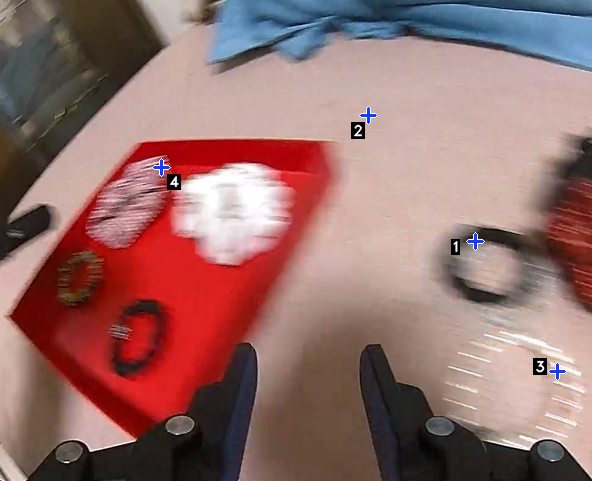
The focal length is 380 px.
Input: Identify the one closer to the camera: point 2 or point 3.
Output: point 3
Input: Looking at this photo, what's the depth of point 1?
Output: 21.8 cm
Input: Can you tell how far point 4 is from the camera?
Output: 35.2 cm
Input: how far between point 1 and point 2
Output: 17.6 cm
